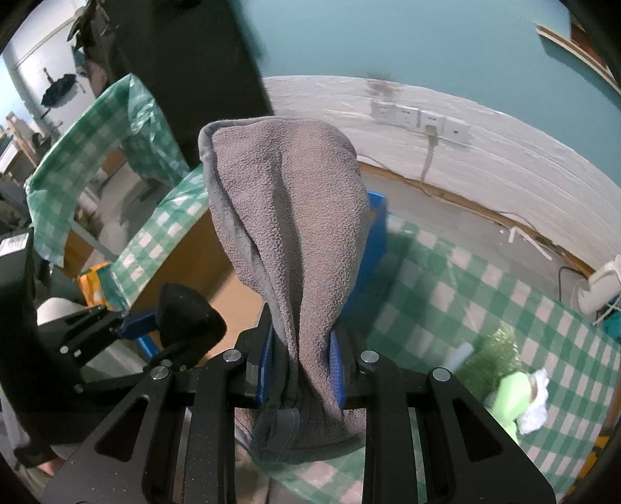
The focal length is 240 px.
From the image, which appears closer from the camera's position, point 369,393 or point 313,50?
point 369,393

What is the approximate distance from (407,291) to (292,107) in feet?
3.02

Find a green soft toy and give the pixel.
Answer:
(512, 395)

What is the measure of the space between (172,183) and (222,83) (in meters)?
0.45

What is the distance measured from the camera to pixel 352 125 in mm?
804

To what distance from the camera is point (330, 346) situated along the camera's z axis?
0.321ft

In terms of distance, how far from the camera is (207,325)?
152mm

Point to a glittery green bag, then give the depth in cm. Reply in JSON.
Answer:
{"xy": [493, 356], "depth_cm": 21.2}

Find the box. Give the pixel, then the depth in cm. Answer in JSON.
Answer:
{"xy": [233, 287], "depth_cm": 37.4}

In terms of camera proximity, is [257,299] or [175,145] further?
[175,145]

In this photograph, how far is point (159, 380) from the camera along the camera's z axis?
61mm

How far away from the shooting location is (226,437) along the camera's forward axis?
0.152ft

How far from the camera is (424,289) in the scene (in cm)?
28.5

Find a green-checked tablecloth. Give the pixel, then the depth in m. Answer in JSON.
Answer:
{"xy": [485, 306], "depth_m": 0.252}

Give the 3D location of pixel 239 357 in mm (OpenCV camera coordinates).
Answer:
(-22, 38, 77)

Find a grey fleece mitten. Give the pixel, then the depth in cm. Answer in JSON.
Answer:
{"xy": [289, 232], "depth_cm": 10.6}

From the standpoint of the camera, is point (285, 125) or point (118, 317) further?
point (118, 317)

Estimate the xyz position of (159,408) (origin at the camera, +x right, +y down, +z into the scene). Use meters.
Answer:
(-0.042, 0.046, 0.050)

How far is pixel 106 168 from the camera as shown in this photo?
72.47 inches

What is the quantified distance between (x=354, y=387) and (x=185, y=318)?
123 mm

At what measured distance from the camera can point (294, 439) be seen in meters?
0.09

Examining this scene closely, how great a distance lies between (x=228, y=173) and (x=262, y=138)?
0.080 ft
